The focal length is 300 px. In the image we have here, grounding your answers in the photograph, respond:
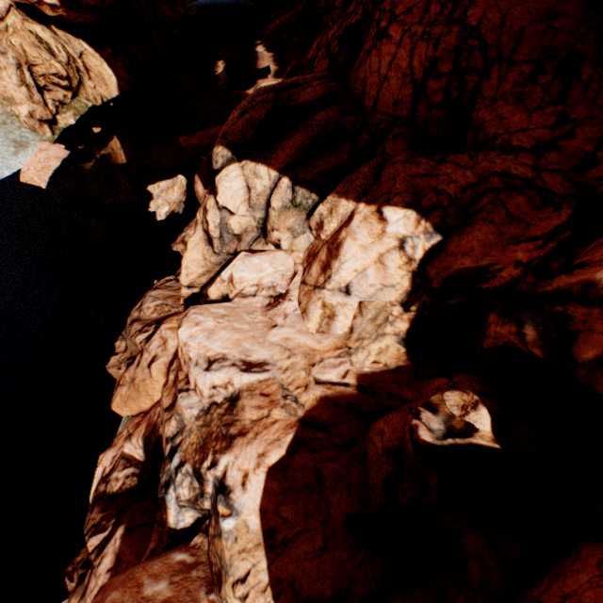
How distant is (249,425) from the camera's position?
4305 mm

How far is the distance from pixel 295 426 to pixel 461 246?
4084 mm

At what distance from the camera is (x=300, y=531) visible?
11.7 ft

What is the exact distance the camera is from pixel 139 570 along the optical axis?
3.94m

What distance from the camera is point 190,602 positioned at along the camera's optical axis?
3.65 m

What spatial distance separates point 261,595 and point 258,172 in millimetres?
7568

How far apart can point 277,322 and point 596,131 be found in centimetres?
628

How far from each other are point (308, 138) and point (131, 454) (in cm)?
942

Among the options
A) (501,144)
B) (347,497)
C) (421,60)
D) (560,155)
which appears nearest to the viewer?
(347,497)

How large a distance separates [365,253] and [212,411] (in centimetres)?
401

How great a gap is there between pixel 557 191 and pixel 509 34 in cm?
332

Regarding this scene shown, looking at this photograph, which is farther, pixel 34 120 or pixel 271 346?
pixel 34 120

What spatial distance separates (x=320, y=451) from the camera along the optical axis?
411 cm

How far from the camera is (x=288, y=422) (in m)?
4.41

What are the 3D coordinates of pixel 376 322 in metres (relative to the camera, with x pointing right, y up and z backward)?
(1.39, -0.39, -5.61)

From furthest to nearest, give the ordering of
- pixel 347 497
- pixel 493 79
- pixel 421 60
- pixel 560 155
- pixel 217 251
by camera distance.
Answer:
1. pixel 217 251
2. pixel 421 60
3. pixel 493 79
4. pixel 560 155
5. pixel 347 497

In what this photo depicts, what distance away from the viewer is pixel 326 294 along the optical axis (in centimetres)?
607

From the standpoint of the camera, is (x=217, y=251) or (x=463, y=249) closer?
(x=463, y=249)

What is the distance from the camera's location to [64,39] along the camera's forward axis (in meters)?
18.6

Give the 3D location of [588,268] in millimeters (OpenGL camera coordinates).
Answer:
(3247, 368, -3412)

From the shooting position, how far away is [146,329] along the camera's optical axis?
9.41 meters

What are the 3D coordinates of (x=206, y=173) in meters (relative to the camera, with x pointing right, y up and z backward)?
(-4.00, 5.40, -12.74)

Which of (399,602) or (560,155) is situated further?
(560,155)
